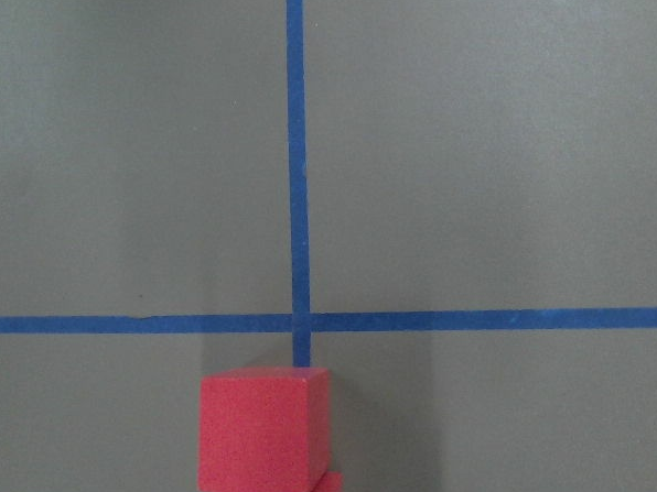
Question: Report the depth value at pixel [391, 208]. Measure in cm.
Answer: Around 27.5cm.

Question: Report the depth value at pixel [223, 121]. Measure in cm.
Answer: Around 29.9cm.

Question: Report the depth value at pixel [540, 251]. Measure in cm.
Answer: Around 26.0cm.

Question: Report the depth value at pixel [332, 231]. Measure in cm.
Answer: Around 28.0cm.

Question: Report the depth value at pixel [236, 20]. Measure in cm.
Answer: Around 30.6cm.

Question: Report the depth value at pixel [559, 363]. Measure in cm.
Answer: Around 25.2cm.

